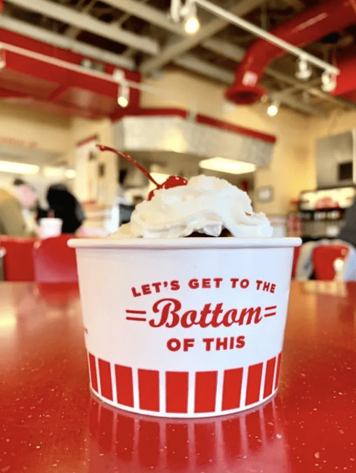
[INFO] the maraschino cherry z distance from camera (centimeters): 28
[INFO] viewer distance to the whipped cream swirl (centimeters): 24
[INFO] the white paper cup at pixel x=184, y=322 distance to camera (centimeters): 23
